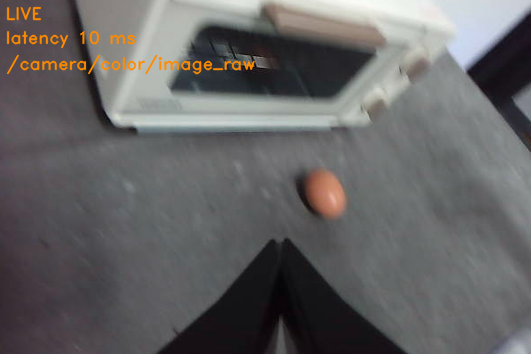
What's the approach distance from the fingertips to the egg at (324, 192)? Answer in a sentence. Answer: That'd be 31.6 cm.
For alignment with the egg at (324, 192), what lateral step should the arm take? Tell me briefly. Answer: 4.9 cm to the right, approximately.
